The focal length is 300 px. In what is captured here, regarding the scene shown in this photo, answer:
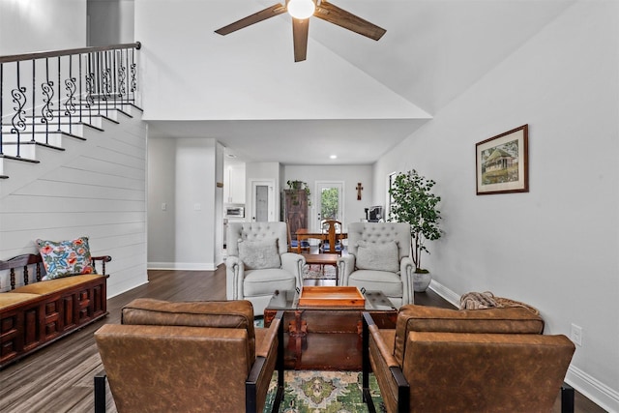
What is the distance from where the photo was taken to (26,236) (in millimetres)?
2822

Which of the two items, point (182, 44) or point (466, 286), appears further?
point (182, 44)

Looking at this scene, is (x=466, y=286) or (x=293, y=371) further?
(x=466, y=286)

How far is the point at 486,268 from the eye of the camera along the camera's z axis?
295 cm

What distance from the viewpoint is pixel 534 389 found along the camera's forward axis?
1090 millimetres

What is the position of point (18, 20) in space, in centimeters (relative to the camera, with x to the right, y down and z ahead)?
(-375, -240, 389)

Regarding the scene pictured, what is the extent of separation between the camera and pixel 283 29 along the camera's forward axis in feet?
13.6

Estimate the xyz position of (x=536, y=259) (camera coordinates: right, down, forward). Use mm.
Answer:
(1734, 407, 2303)

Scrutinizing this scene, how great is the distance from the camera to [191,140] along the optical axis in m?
5.45

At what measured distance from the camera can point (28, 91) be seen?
411cm

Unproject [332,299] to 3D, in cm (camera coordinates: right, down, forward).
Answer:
(17, 71, 231)

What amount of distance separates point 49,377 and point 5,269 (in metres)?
1.18

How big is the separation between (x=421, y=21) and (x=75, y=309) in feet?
13.7

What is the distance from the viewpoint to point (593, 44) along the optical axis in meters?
1.83

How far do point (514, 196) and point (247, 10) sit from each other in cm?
402

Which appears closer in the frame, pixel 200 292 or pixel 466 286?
pixel 466 286

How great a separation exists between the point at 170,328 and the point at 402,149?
17.7 feet

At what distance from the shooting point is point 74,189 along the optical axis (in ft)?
11.1

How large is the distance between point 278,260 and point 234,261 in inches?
21.6

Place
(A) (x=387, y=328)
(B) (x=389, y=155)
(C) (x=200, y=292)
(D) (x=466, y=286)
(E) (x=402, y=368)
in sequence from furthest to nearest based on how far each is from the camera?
(B) (x=389, y=155)
(C) (x=200, y=292)
(D) (x=466, y=286)
(A) (x=387, y=328)
(E) (x=402, y=368)

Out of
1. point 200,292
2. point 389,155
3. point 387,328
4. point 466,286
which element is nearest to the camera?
point 387,328

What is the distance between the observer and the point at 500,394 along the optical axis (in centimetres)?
110

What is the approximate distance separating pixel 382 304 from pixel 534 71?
2.16 m
